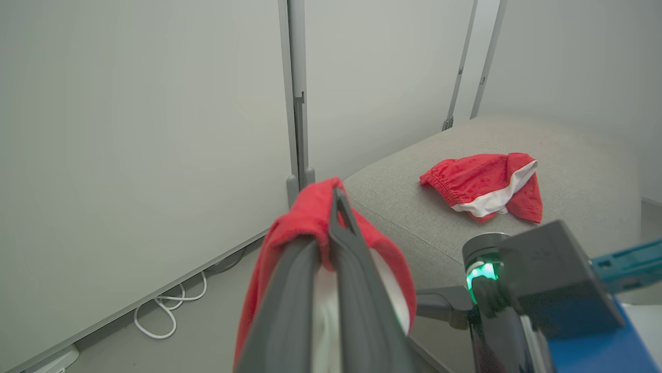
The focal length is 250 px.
Input: How far away from the viewer does the surface at column 72, row 130 sit in inches? Reply in plain English.
Output: The surface at column 72, row 130 sits 16.8 inches from the camera.
Input: Is the surface at column 116, row 206 more than 30 inches from where the picture was taken? Reply YES or NO.
Output: NO.
Input: Report the depth value at the surface at column 563, row 190. Give it in inches. Reply in plain English.
Output: The distance between the lens and the surface at column 563, row 190 is 20.2 inches.
Input: For this image, is the surface at column 236, row 151 less than 50 inches away from the camera? Reply YES or NO.
Output: YES.
